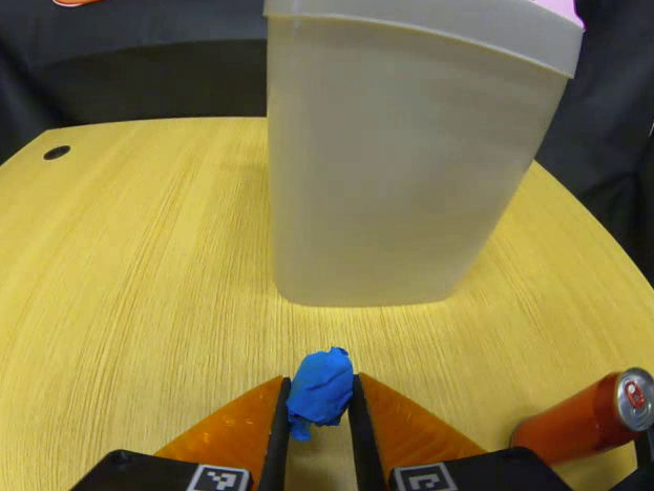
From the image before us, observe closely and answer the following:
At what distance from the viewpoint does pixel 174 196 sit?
37.5 cm

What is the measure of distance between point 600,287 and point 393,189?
0.358 meters

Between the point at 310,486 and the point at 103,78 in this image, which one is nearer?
the point at 310,486

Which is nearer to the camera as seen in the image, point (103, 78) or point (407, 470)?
point (407, 470)

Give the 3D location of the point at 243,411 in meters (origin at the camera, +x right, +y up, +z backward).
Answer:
(-0.032, -0.072, -0.111)

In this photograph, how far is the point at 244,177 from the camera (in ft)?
1.380

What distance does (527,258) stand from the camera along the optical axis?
13.84 inches

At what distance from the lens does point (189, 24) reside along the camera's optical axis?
17.13 inches

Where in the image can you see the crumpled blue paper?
[321, 388]

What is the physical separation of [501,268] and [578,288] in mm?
119

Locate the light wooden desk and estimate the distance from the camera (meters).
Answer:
(97, 303), 0.245 meters

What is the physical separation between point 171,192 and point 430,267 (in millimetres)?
315

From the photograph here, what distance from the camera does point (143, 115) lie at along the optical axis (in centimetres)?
54.6

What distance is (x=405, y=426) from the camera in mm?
99

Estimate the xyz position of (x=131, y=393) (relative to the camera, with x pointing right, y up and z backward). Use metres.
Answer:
(-0.141, -0.122, -0.192)

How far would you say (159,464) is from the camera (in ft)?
0.208

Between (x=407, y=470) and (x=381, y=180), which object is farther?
(x=381, y=180)

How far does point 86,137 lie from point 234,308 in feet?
1.722

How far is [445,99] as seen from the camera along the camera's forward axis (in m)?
0.150
